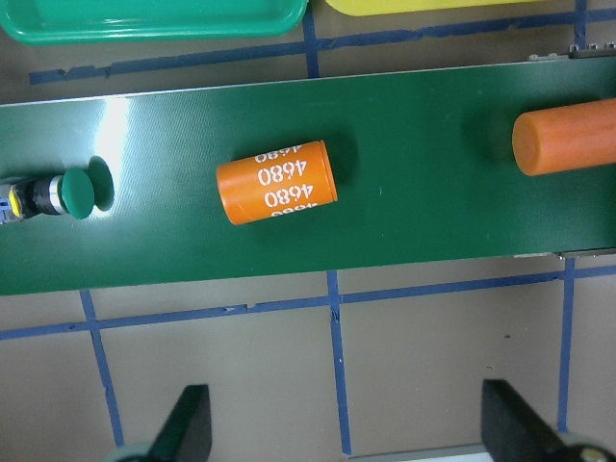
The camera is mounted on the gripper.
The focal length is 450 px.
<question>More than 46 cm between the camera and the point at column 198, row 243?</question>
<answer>no</answer>
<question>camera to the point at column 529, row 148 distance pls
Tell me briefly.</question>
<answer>32.0 cm.</answer>
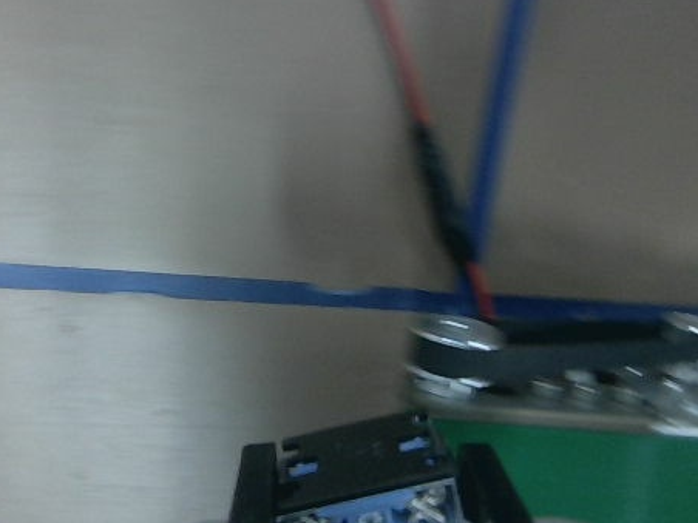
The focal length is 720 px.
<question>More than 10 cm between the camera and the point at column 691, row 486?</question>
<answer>yes</answer>
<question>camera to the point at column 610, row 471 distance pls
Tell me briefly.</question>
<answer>24.2 cm.</answer>
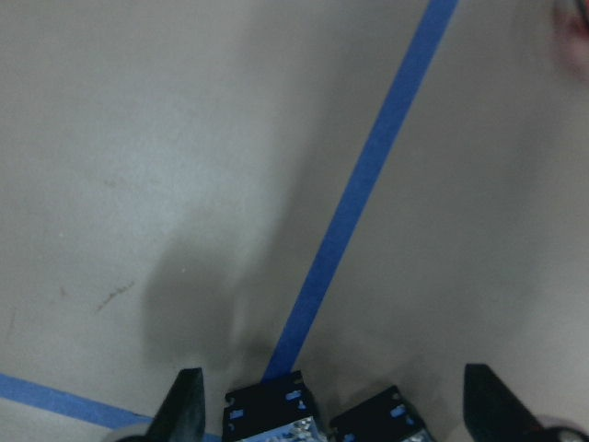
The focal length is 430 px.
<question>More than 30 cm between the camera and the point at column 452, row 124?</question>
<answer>no</answer>
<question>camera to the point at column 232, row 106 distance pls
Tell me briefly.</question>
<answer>15.0 cm.</answer>
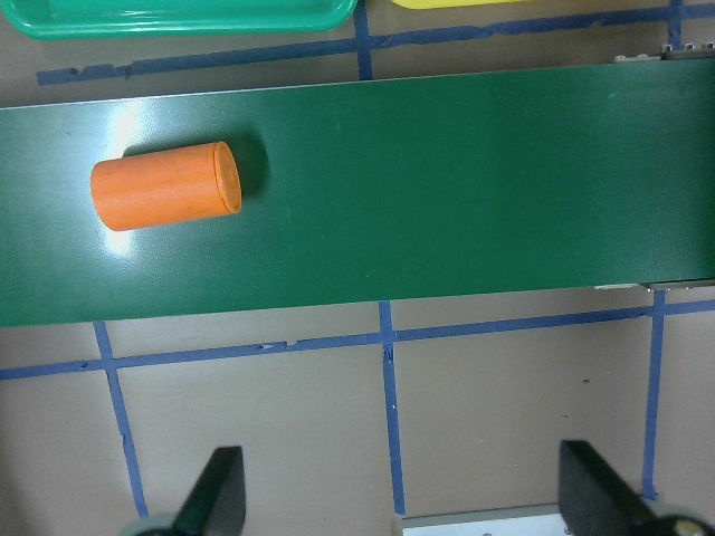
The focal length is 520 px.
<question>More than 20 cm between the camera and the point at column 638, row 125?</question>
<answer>yes</answer>
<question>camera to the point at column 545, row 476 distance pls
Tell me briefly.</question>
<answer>49.4 cm.</answer>
